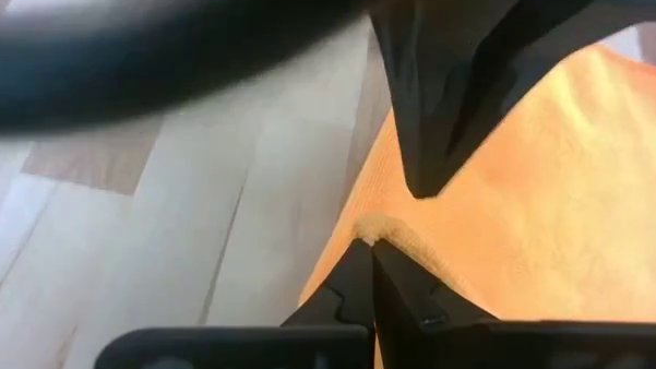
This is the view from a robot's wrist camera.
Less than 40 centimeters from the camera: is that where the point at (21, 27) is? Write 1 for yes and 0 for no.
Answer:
1
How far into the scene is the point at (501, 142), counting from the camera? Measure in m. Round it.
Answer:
That's 0.18 meters.
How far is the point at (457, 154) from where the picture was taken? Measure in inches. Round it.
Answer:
About 4 inches.
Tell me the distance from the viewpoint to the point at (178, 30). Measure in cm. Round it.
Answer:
Around 18 centimeters.
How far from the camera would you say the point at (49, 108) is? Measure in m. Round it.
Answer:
About 0.16 meters.
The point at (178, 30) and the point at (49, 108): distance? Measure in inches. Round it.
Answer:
It comes to 3 inches.
